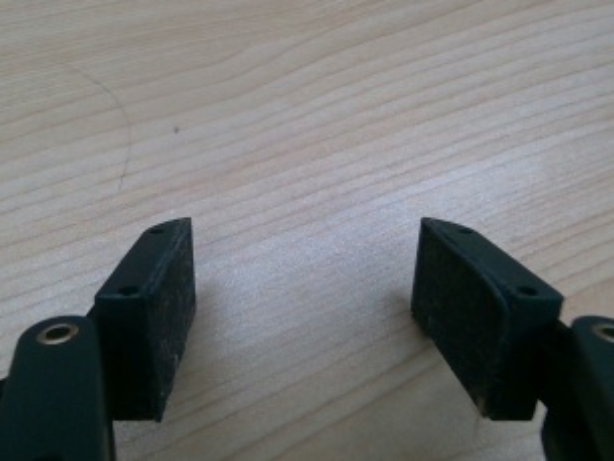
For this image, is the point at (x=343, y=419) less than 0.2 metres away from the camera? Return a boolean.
True

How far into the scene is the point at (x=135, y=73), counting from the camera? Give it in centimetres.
19.5 centimetres

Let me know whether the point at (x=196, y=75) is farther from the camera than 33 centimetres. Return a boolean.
False

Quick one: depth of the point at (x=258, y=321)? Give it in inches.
5.1 inches

